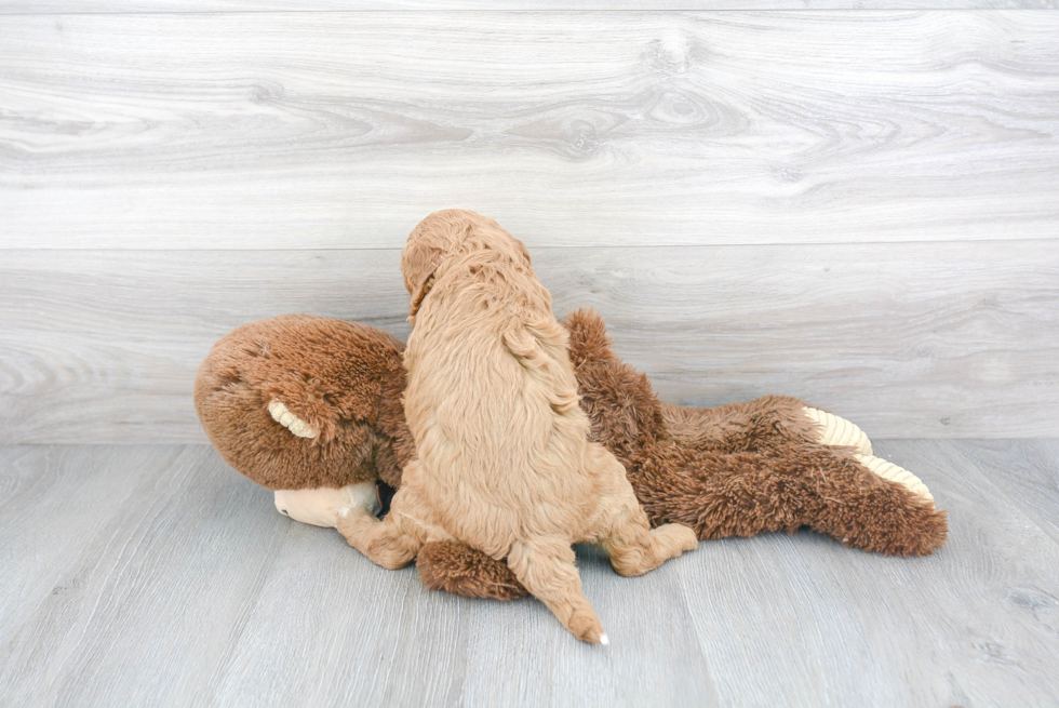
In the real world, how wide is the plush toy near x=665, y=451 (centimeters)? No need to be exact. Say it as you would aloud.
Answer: Twenty-three centimetres
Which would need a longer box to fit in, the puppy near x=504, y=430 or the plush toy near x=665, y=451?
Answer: The plush toy
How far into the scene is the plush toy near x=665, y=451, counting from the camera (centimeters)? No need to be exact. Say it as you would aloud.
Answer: Seventy-eight centimetres
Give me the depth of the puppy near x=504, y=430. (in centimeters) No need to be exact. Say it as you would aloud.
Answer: Sixty-five centimetres
